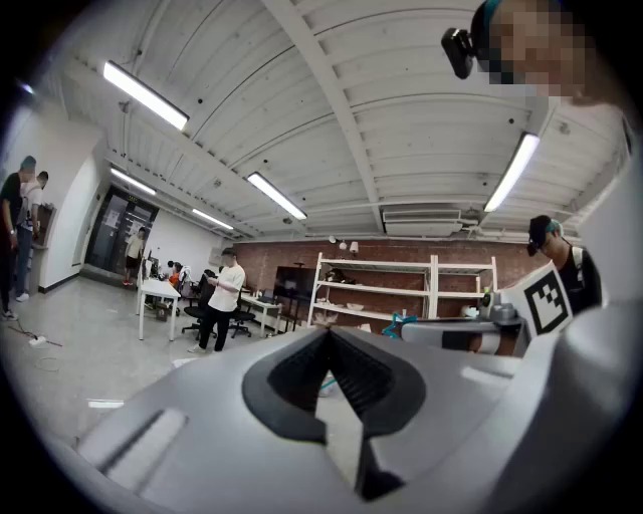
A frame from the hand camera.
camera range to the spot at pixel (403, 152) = 135.5 centimetres
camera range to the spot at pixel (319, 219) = 330.4 centimetres
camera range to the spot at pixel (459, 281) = 208.4 centimetres
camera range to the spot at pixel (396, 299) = 251.6 centimetres
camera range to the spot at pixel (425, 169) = 147.7 centimetres
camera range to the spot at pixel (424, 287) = 227.7 centimetres
